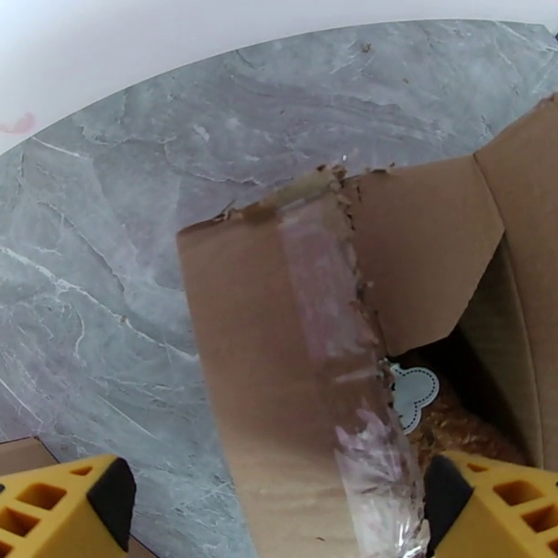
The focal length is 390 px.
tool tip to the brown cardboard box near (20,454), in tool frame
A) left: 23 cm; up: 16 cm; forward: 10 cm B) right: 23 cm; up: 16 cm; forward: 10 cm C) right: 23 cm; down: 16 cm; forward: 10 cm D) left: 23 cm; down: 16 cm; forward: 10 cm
D
